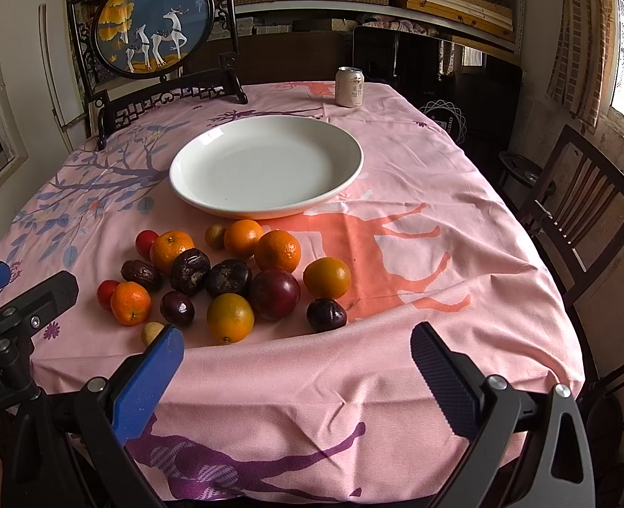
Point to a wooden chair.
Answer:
(577, 206)

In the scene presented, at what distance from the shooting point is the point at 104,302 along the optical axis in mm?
196

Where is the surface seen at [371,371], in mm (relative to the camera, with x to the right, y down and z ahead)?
(43, 84, 182)

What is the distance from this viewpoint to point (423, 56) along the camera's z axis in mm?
2111

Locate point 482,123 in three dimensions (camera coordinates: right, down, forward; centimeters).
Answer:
(93.6, -69.4, 114.8)

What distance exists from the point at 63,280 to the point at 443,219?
35.2cm

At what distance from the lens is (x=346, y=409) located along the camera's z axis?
0.156 meters

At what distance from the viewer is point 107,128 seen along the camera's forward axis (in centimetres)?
49.7

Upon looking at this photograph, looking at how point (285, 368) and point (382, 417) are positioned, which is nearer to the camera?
point (382, 417)

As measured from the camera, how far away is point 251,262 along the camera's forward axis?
0.256 metres

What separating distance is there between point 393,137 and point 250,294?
38.3 centimetres

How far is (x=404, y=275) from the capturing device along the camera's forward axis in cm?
24.9

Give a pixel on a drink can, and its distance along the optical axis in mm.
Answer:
(350, 86), 522 mm

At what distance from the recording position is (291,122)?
0.419 metres

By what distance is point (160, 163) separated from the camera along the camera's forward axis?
0.387 m

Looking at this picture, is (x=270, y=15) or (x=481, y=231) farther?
(x=270, y=15)

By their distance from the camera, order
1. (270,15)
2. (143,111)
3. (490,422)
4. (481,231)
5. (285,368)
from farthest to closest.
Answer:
1. (270,15)
2. (143,111)
3. (481,231)
4. (285,368)
5. (490,422)

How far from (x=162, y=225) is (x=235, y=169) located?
130mm

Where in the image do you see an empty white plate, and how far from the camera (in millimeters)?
(267,166), 364 millimeters

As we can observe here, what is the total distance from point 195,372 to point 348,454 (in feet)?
0.380
